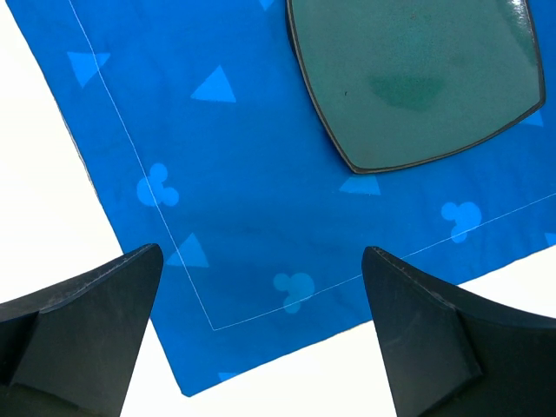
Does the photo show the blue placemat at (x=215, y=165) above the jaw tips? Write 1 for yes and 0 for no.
1.

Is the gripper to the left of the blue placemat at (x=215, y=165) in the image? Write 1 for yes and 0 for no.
0

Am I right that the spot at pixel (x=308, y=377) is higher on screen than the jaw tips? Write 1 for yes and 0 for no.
0.

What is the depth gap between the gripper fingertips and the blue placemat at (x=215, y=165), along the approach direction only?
I'd say 12.2 centimetres.

